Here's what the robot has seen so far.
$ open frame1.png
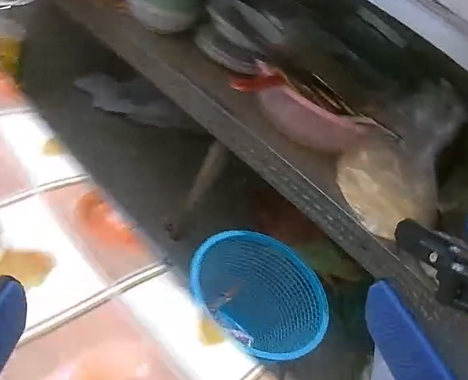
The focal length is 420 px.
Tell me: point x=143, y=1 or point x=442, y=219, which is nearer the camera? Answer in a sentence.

Point x=442, y=219 is nearer.

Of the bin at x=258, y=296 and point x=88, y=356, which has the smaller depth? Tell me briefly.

Should be point x=88, y=356.

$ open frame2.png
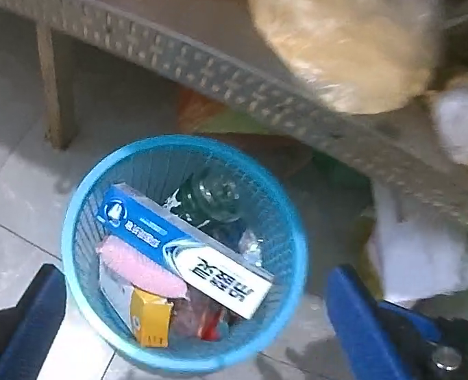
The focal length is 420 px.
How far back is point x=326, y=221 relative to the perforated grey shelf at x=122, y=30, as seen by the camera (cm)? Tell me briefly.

Just about 39.9 cm.

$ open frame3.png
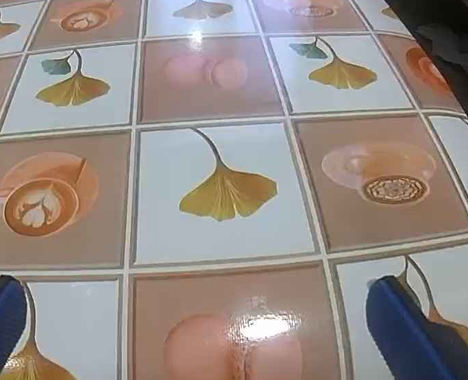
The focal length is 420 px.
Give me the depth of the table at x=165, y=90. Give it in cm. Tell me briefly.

Roughly 27.8 cm from the viewpoint.

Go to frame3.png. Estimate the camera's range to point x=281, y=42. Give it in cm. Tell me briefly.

Roughly 31.8 cm from the viewpoint.

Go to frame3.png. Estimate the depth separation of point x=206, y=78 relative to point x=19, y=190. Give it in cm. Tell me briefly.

Around 6.4 cm, I think.

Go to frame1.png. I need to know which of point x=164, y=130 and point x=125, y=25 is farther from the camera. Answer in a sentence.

Point x=164, y=130 is further.

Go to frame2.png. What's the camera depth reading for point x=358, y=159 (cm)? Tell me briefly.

38.6 cm.

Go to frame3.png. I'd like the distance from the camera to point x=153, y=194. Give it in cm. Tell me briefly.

22.6 cm from the camera.

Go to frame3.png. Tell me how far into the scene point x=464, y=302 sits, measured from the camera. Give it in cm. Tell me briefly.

Estimated at 19.1 cm.

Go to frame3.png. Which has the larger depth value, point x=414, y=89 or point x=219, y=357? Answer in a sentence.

Point x=414, y=89 is farther.

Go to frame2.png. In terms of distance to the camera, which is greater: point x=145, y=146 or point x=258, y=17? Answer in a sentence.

Point x=145, y=146 is further.

